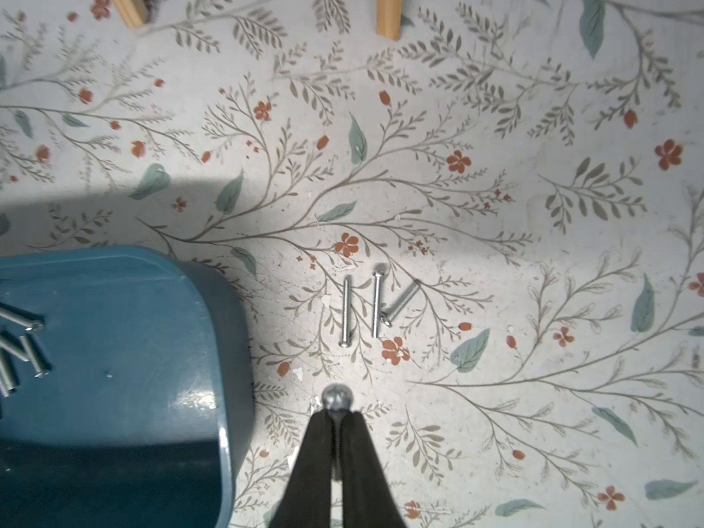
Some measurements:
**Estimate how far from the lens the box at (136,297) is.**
0.214 m from the camera.

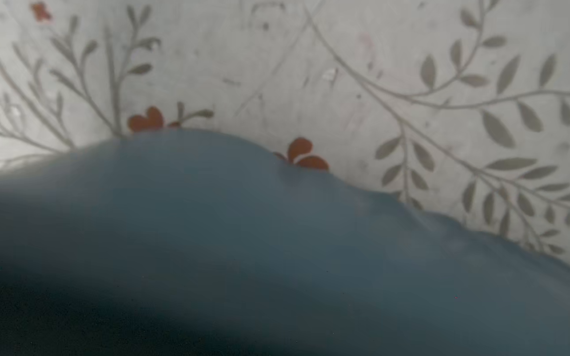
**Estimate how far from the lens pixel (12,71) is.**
0.073 m from the camera.

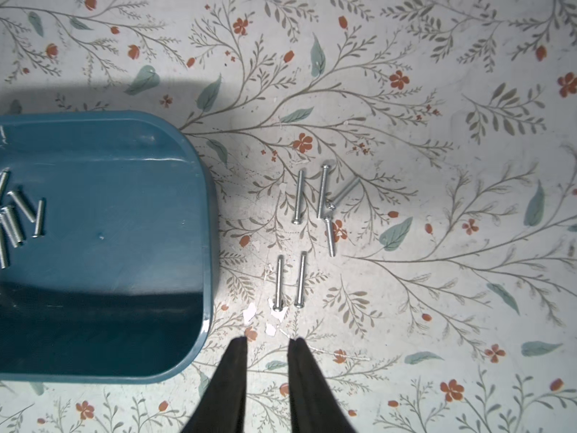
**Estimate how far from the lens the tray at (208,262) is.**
0.150 m from the camera.

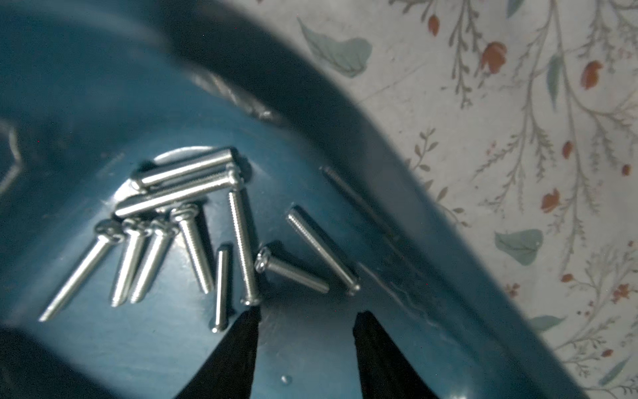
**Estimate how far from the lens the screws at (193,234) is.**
0.083 m from the camera.

